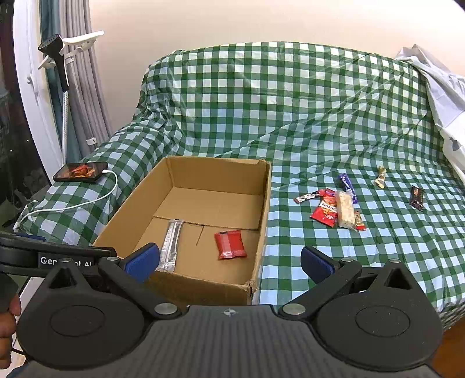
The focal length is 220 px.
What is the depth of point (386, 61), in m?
0.592
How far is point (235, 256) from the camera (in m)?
0.413
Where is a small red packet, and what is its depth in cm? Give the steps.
Position in the image: (230, 244)
Endpoints: (217, 247), (242, 242)
Apparent size = √((242 - 217)² + (247 - 242)²) = 25 px
Real size ≈ 5.2 cm
Distance from the camera = focal length · real size / apparent size = 220 · 5.2 / 25 = 45.8 cm
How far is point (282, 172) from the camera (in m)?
0.706
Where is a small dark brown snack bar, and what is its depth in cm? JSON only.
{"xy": [415, 201], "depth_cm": 50.8}
